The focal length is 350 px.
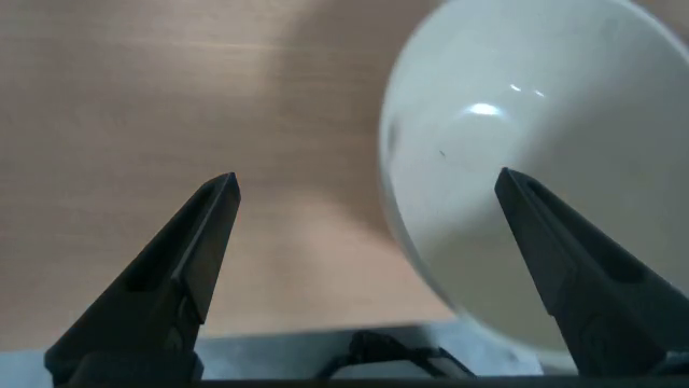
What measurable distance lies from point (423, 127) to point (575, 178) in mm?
81

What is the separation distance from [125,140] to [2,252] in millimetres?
77

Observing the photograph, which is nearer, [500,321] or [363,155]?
[500,321]

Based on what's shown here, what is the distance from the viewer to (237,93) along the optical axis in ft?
0.600

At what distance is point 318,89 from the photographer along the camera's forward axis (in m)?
0.189

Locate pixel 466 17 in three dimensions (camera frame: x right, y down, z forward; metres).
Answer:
(0.050, -0.073, 0.142)

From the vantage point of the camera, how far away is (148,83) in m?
0.176

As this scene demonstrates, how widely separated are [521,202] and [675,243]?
3.49 inches

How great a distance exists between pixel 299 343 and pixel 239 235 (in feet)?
2.437

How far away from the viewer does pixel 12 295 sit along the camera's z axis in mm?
167

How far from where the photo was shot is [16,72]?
0.548 ft

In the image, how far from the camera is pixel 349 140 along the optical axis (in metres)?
0.190

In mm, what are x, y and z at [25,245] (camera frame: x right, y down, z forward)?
(-154, 23, 168)

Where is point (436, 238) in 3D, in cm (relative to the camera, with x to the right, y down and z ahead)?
(4.6, 2.1, 17.7)

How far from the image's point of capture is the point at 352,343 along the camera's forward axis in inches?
33.97

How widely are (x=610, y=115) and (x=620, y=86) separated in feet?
0.044

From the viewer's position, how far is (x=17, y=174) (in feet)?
0.547

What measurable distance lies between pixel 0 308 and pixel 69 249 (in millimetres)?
41

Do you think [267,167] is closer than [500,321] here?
No

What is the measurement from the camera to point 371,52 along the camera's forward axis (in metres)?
0.195
